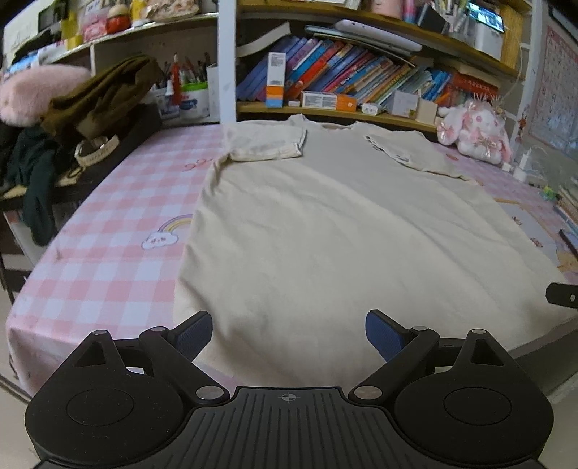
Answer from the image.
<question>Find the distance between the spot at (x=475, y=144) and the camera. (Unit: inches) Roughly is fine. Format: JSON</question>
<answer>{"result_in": 22}</answer>
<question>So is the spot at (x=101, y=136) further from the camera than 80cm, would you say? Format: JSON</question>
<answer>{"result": false}</answer>
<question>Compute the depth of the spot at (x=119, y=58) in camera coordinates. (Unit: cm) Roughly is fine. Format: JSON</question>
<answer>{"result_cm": 58}</answer>
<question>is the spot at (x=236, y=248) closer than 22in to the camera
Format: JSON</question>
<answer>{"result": true}</answer>
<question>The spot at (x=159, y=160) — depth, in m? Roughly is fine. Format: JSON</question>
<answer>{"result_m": 0.43}</answer>
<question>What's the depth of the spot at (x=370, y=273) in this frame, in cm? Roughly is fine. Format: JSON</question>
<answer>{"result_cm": 24}</answer>
